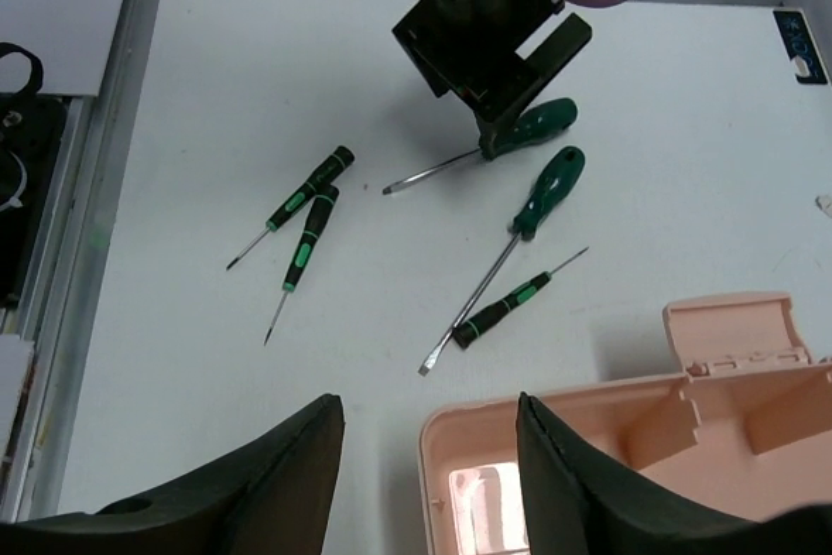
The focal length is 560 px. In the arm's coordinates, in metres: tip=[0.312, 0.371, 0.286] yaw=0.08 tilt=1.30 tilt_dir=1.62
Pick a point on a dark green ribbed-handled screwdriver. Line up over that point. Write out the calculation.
Dark green ribbed-handled screwdriver: at (321, 208)
Going straight down, the gripper lands at: (401, 519)
Error right in the picture ≈ -0.080 m
Error up in the picture ≈ 0.246 m
Picture right, in the arm's axes = (cos(yaw), sin(yaw)) = (cos(0.08), sin(0.08)) = (0.997, 0.080)
Picture up, in the arm's axes = (-sin(yaw), cos(yaw)) = (-0.080, 0.997)
Move = error right × picture right + error up × picture up = -0.080 × (0.997, 0.080) + 0.246 × (-0.080, 0.997) = (-0.099, 0.239) m
Goal = tip + move = (0.312, 0.371) + (-0.099, 0.239) = (0.213, 0.610) m
Distance to move = √((-0.099)² + 0.239²) = 0.259 m
Lined up before the move (within 0.02 m)? 0.259 ≥ 0.02, so no
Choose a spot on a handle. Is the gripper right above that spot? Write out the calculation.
Handle: at (560, 175)
Going straight down, the gripper lands at: (401, 519)
Error right in the picture ≈ 0.123 m
Error up in the picture ≈ 0.285 m
Picture right, in the arm's axes = (cos(yaw), sin(yaw)) = (cos(0.08), sin(0.08)) = (0.997, 0.080)
Picture up, in the arm's axes = (-sin(yaw), cos(yaw)) = (-0.080, 0.997)
Move = error right × picture right + error up × picture up = 0.123 × (0.997, 0.080) + 0.285 × (-0.080, 0.997) = (0.100, 0.294) m
Goal = tip + move = (0.312, 0.371) + (0.100, 0.294) = (0.412, 0.665) m
Distance to move = √(0.100² + 0.294²) = 0.311 m
Lined up (within 0.02 m)? 0.311 ≥ 0.02, so no
